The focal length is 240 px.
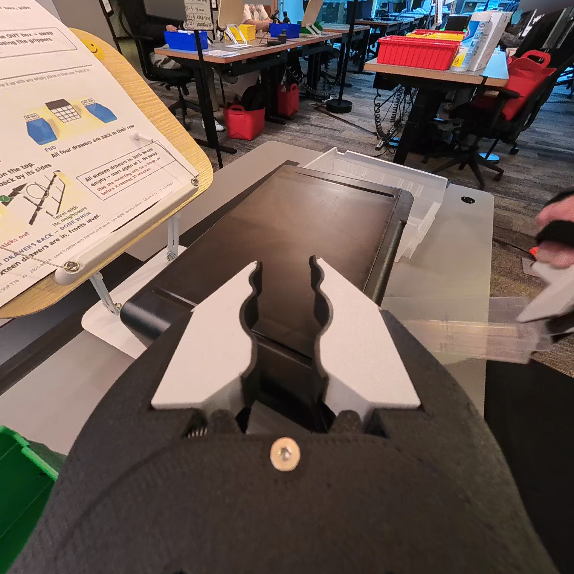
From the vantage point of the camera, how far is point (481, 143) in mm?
2758

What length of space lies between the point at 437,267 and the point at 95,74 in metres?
0.627

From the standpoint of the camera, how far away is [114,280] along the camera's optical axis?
45.8 cm

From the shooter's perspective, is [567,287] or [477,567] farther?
[567,287]

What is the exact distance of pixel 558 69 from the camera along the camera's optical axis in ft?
4.835

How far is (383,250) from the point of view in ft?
0.669

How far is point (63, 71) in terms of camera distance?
0.282 metres

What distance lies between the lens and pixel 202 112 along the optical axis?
2.249 metres

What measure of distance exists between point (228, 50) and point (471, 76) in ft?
6.047

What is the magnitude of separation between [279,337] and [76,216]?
0.272m

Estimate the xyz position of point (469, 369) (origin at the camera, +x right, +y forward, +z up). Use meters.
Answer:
(0.273, 0.359, -0.123)

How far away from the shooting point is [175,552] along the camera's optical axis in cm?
3.8

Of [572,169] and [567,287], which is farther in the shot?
[572,169]

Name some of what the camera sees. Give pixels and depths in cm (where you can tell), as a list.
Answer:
- wooden stand (135, 91): 33.9 cm
- clear bin (388, 174)

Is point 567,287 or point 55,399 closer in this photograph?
point 567,287

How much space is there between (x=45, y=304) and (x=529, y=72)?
2.549m

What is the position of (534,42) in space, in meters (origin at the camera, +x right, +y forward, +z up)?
(1.871, 1.823, 1.853)

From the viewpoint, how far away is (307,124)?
3.030 meters
